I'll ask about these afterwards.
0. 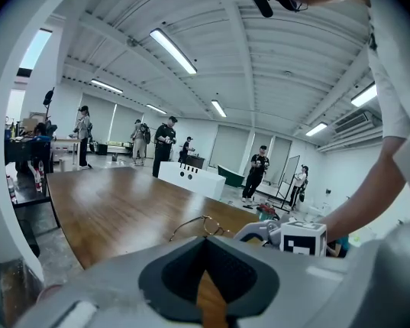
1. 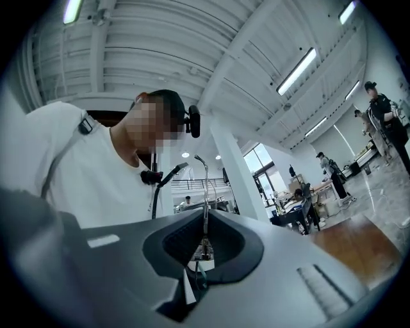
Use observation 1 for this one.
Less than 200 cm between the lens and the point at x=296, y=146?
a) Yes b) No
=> b
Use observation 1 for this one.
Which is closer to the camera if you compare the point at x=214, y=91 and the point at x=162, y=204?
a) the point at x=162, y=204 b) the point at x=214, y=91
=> a
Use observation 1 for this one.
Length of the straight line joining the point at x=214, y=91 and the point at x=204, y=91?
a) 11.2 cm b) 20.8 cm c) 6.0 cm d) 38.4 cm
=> b
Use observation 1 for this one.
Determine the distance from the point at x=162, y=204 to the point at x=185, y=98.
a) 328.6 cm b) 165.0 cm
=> b
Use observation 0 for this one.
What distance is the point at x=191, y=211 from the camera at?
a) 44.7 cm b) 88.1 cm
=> a
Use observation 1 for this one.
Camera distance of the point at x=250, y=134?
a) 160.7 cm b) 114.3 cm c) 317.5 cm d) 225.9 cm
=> d
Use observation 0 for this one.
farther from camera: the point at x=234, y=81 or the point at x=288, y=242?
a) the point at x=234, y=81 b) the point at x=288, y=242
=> a
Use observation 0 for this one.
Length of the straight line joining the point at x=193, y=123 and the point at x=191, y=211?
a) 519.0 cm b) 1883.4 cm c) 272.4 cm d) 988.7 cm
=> a
